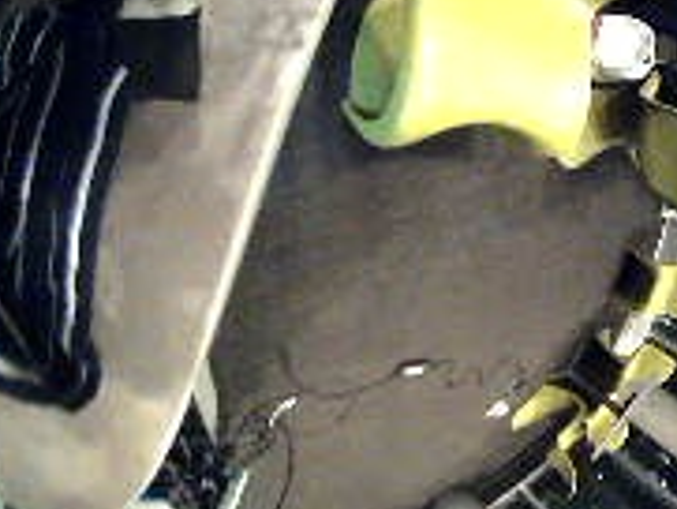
Of the pair the spot at 566,462 and the spot at 607,421, the one farther out is the spot at 607,421.
The spot at 615,383 sits deeper in the scene than the spot at 301,372, by 0.5 m.
Seen from the camera, the spot at 289,200 lies at a depth of 0.9 m.
